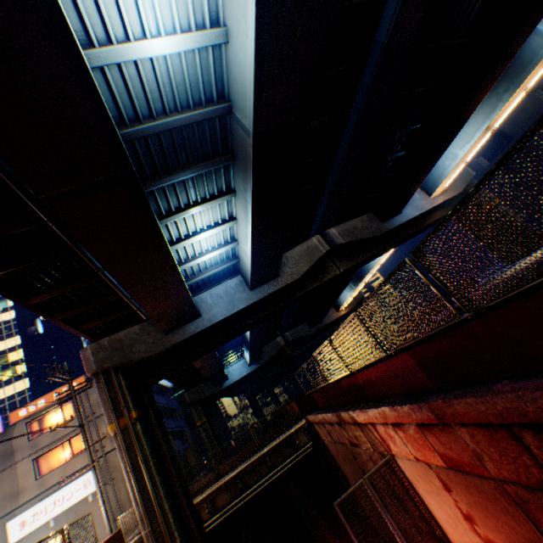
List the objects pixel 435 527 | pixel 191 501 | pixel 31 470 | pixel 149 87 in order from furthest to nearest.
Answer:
pixel 31 470 > pixel 191 501 > pixel 435 527 > pixel 149 87

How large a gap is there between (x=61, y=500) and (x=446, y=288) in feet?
97.7

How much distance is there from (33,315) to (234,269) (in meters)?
59.5

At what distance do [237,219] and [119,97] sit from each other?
21.4 ft

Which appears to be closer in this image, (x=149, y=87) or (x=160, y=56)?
(x=160, y=56)

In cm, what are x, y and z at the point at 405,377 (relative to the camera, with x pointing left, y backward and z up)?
(-289, -584, -229)

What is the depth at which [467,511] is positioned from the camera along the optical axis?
5723 millimetres

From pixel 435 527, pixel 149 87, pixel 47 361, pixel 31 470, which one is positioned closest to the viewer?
pixel 149 87

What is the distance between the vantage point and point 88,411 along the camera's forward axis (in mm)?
23422

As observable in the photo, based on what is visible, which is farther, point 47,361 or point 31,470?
point 47,361

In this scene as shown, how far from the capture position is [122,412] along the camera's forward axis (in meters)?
13.6

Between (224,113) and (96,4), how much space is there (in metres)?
3.48

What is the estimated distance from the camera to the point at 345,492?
7301 mm

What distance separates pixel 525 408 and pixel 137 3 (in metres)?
9.50

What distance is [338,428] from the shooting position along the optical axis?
11383 mm

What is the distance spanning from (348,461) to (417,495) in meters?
5.62

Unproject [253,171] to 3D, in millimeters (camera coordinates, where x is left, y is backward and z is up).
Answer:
(598, -8898, 3267)

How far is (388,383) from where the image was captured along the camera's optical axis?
6.58 m

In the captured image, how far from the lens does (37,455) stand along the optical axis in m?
21.7

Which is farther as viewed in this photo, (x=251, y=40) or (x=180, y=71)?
(x=180, y=71)

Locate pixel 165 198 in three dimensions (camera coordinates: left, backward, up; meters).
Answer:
(3.88, -9.90, 2.64)

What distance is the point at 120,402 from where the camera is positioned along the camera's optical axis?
1381 centimetres

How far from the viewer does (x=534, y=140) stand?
26797mm
